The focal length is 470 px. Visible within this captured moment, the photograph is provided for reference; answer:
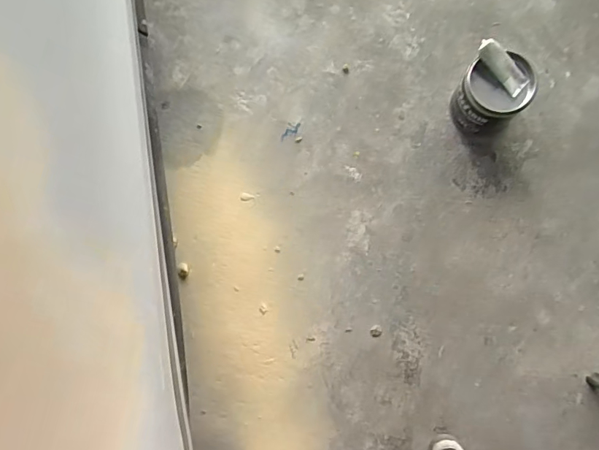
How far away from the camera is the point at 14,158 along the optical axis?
479 mm

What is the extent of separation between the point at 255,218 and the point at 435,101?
55.3 cm

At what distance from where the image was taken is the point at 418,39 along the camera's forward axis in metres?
1.25

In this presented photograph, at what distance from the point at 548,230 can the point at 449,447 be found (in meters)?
0.58

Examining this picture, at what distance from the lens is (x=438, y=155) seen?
123.1cm

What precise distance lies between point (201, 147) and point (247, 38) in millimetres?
321

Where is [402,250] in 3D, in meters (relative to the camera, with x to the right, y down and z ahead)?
(0.261, 0.064, 1.213)

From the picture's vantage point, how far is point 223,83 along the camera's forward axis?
1283 mm

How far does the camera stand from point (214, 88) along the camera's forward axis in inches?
50.60

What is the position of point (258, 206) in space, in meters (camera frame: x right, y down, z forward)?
(-0.108, -0.049, 1.246)

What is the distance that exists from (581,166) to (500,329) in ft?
1.51

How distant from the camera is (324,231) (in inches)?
48.04

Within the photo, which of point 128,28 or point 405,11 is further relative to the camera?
point 405,11

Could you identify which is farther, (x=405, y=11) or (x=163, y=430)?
(x=405, y=11)

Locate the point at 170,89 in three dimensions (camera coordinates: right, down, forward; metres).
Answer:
(-0.351, -0.368, 1.291)

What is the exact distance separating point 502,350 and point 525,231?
300 millimetres

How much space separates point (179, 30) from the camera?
130.6 centimetres

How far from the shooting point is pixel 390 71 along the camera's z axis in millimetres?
1248

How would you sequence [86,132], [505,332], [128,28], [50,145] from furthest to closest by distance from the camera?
[505,332]
[128,28]
[86,132]
[50,145]

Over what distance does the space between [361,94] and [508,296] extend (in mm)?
632

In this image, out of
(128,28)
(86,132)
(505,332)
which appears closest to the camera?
(86,132)

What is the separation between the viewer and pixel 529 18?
1.26 m
